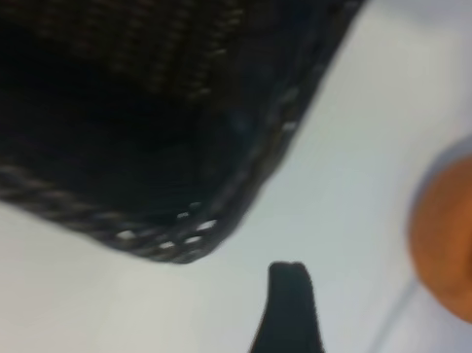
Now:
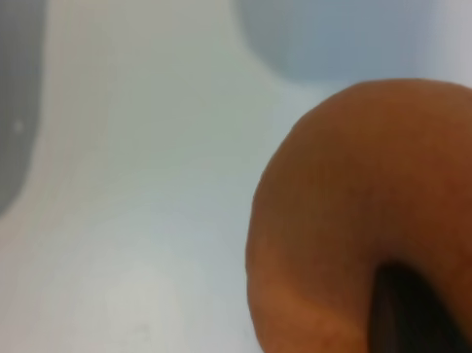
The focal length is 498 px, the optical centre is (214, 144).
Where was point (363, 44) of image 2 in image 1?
out of view
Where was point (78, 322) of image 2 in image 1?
[221, 283]
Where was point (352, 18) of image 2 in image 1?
out of view
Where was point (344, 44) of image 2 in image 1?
out of view
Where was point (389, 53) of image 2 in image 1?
out of view
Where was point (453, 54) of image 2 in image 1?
out of view
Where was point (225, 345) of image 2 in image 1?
out of view
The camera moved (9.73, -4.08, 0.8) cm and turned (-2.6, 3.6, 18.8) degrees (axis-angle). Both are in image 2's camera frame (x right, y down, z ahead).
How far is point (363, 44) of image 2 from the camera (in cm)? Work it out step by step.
In image 1: out of view, so can't triangulate
Estimated depth ≈ 29.4 cm
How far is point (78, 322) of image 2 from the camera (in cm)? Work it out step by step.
In image 1: (221, 283)
Lens distortion: small
Corrected for the turn = (221, 283) rotated by (2.6, -3.6, -18.8) degrees = (231, 255)
Parallax in x = 231 - 78 = 153 px
Pixels from centre = 231 - 214 = 17 px
Depth = (focal length * move right - pixels from centre * move ahead) / parallax = (498 * 9.73 - 17 * 0.8) / 153 = (4845.54 - 13.6) / 153 = 4831.94 / 153 = 31.6 cm
